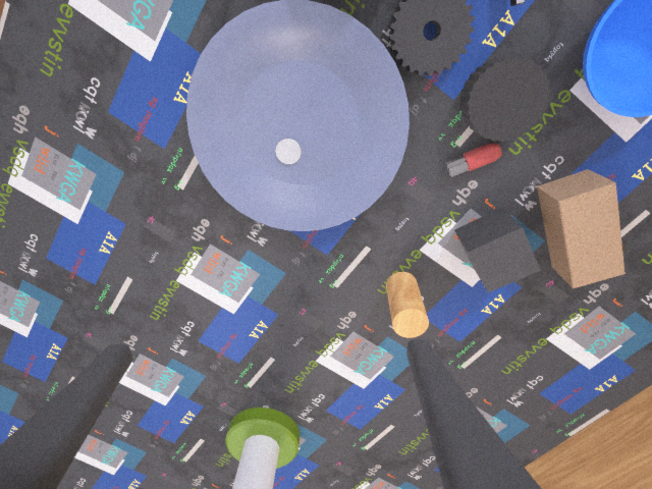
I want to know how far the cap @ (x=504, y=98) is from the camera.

approximately 28.2 centimetres

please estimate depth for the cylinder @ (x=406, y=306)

approximately 32.6 centimetres

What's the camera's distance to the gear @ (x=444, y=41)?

approximately 27.6 centimetres

